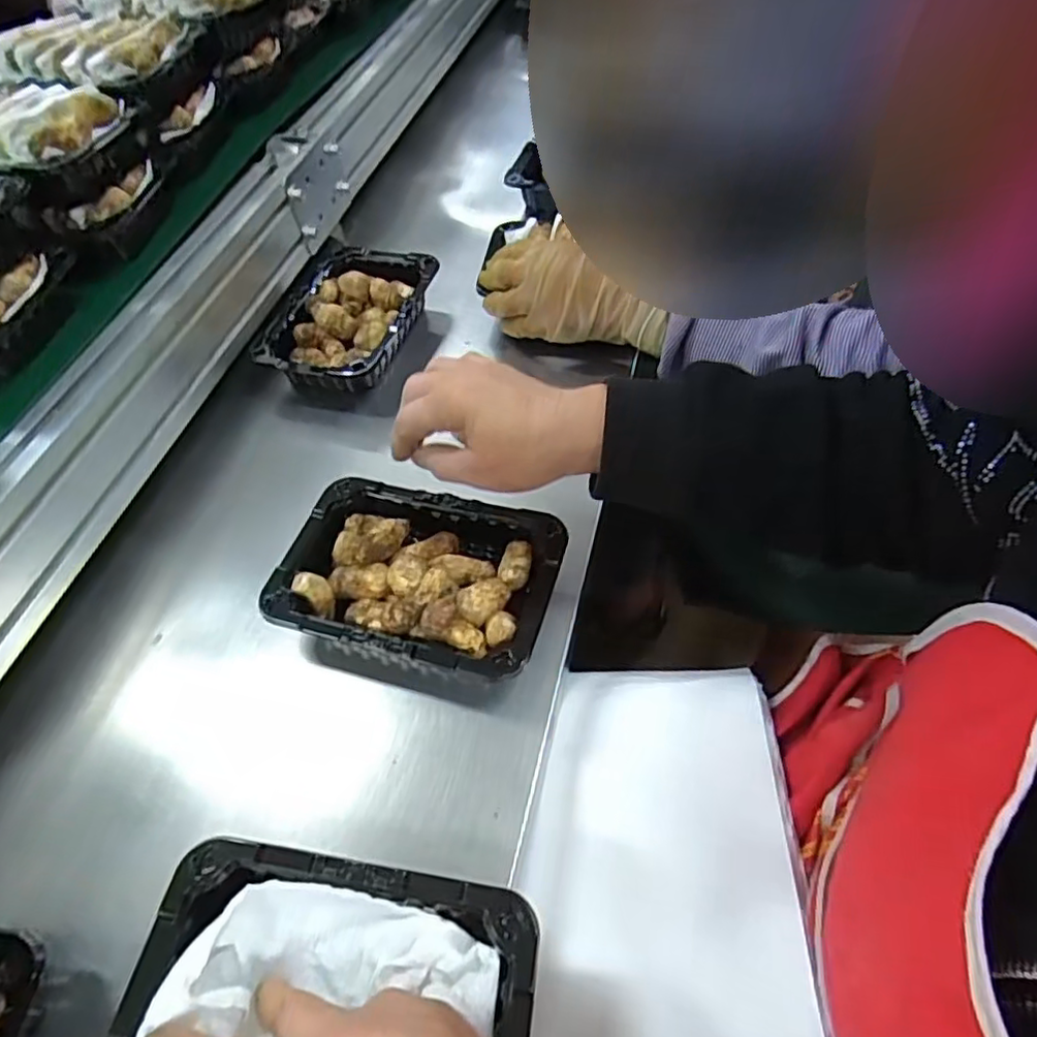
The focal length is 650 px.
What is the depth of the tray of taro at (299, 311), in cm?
64.0
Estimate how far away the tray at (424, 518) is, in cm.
45.6
